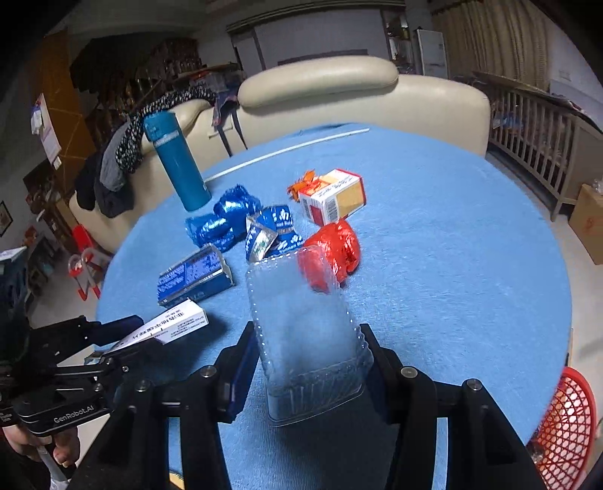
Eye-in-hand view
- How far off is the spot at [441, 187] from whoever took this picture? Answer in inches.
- Estimated at 12.9 in.
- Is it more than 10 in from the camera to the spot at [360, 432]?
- No.
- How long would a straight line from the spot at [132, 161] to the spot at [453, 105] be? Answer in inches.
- ~48.6 in
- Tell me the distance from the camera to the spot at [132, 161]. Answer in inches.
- Around 28.0 in.
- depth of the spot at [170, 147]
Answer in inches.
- Maybe 13.6 in.
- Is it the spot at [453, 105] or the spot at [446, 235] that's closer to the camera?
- The spot at [446, 235] sits closer.
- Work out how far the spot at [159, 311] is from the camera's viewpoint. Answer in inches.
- 10.5 in or so.
